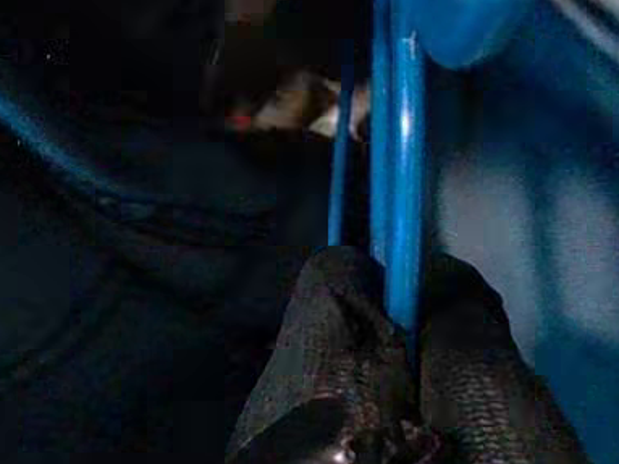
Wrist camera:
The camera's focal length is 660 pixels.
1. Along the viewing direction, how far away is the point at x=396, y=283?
It's roughly 7.6cm from the lens.
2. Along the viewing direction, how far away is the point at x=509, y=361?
It's roughly 6.9cm from the lens.
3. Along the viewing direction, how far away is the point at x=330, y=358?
It's roughly 6.6cm from the lens.
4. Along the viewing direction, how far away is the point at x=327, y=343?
It's roughly 6.8cm from the lens.
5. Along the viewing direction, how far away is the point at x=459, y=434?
It's roughly 6.2cm from the lens.
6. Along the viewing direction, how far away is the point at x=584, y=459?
It's roughly 6.1cm from the lens.
